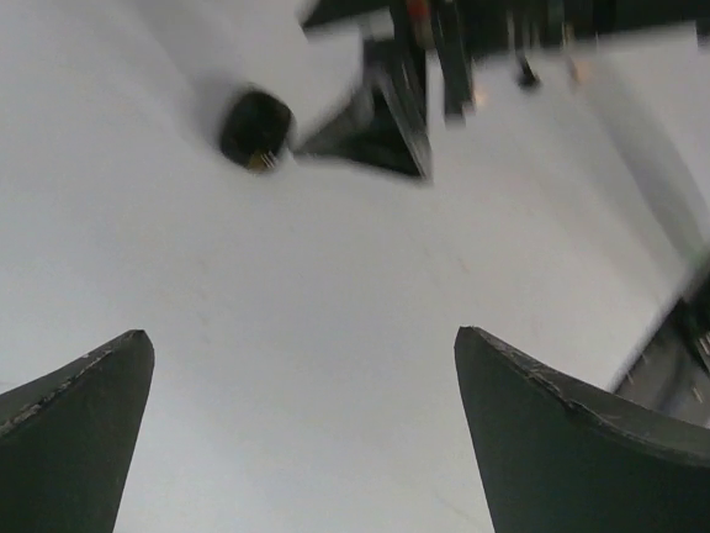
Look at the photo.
(1) Tell me the distance from the camera to the point at (518, 180). In m, please. Round it. Format: JSON
Solution: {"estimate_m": 0.48}
(2) Roughly how far is the point at (274, 529) from the point at (618, 479) in the actual scene (m)? Round it. Format: JSON
Solution: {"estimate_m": 0.30}
(3) Guess how far the point at (110, 61) is from the lens. In m, please. Round it. Format: JSON
Solution: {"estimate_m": 0.31}
(4) How far from the camera would you say the point at (618, 479) is (m)? Round it. Format: JSON
Solution: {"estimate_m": 0.07}
(5) How far does the point at (253, 88) lie from the point of view of this shot (m)? Round it. Format: JSON
Solution: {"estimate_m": 0.35}
(6) Range to the point at (268, 512) (m)? Round it. Format: JSON
Solution: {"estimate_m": 0.32}
(7) Between the point at (253, 88) and the point at (110, 61), what's the distance (m)? Round it. Format: JSON
Solution: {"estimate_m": 0.09}
(8) 0.1 m — is the point at (274, 529) closer than that to the camera? Format: JSON
Solution: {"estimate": false}
